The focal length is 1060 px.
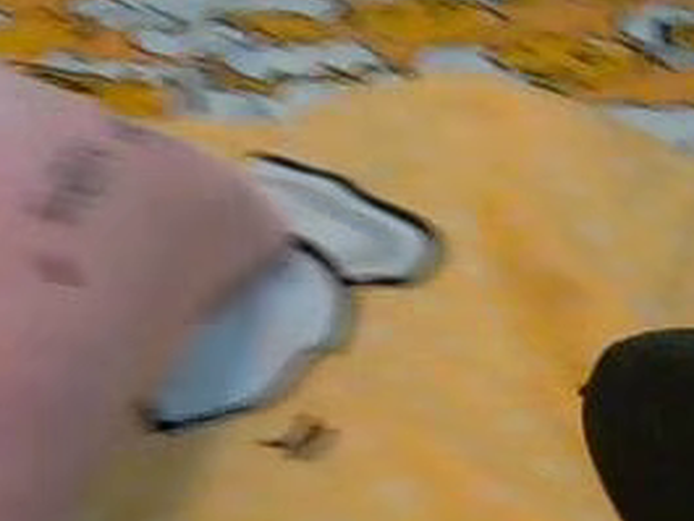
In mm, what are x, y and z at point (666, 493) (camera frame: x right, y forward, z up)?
(28, 99, -21)

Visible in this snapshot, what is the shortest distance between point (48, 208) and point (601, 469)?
210 mm

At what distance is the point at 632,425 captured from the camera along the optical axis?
4.08 inches

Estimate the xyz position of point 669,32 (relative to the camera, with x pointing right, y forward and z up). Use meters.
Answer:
(0.250, 0.888, 0.180)

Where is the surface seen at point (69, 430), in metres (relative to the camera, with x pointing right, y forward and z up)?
(-0.072, 0.269, -0.045)

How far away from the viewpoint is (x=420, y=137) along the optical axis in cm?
48.1

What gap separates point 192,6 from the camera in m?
0.942

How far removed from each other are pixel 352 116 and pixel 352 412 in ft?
0.630

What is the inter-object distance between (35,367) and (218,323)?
0.134 meters

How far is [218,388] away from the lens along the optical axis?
0.367 meters

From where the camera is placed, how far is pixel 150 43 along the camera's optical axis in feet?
2.762

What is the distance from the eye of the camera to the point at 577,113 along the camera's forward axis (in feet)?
1.571

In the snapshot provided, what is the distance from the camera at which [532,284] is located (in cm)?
40.0

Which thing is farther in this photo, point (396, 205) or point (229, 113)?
point (229, 113)

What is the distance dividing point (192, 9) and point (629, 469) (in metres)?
0.888

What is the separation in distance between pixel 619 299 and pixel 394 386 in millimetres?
86

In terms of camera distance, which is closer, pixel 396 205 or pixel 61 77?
pixel 396 205

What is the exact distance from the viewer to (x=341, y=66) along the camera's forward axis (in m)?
0.799

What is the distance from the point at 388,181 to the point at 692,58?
0.451m

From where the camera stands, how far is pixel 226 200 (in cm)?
39.0
